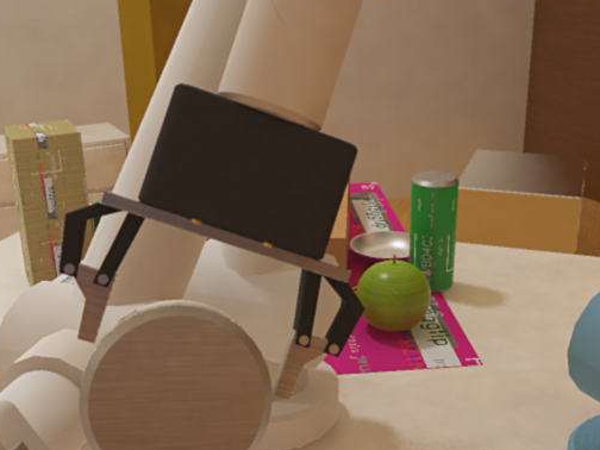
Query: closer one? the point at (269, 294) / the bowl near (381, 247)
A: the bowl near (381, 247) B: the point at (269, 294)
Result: B
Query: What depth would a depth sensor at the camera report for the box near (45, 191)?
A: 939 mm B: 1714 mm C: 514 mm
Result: A
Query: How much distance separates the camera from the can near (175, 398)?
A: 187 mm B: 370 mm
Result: B
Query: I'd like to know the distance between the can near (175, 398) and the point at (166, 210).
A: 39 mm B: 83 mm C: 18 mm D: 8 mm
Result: B
